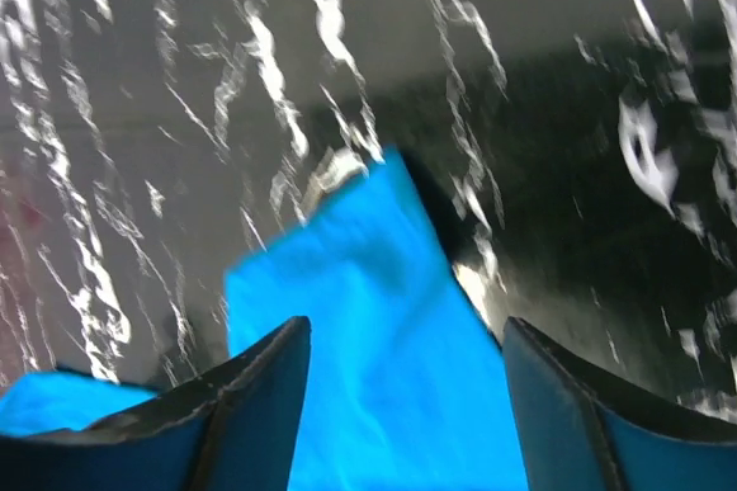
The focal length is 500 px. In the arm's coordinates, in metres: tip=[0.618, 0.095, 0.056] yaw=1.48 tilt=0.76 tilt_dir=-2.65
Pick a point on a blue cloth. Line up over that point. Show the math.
Blue cloth: at (410, 470)
Spot straight below the gripper: (452, 291)
Gap right in the picture: about -0.019 m
Gap up in the picture: about -0.084 m
Picture right, in the arm's axes = (cos(yaw), sin(yaw)) = (cos(1.48), sin(1.48)) = (0.091, 0.996)
Picture up, in the arm's axes = (-sin(yaw), cos(yaw)) = (-0.996, 0.091)
Move = gap right * picture right + gap up * picture up = -0.019 * (0.091, 0.996) + (-0.084) * (-0.996, 0.091) = (0.082, -0.027) m
Goal = tip + move = (0.618, 0.095) + (0.082, -0.027) = (0.700, 0.068) m
Distance to move = sqrt(0.082^2 + (-0.027)^2) = 0.086 m
Lined up already (within 0.02 m)? 0.086 >= 0.02, so no
